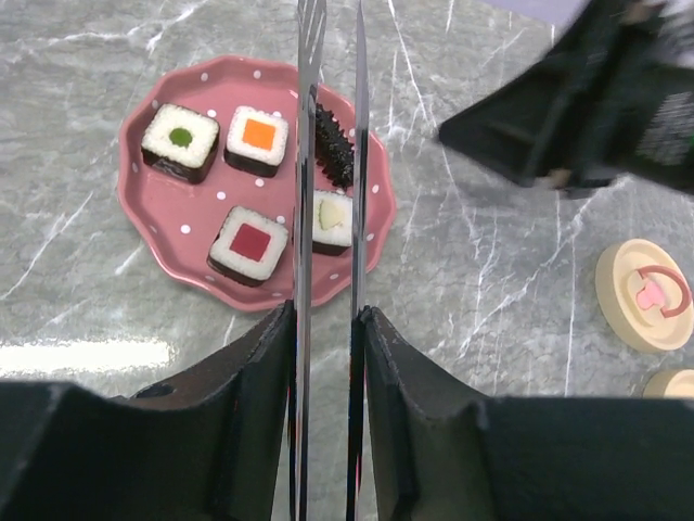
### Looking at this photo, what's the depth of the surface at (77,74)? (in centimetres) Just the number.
29.5

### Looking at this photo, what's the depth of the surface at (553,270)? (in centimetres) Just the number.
40.8

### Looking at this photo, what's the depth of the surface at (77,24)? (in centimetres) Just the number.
30.5

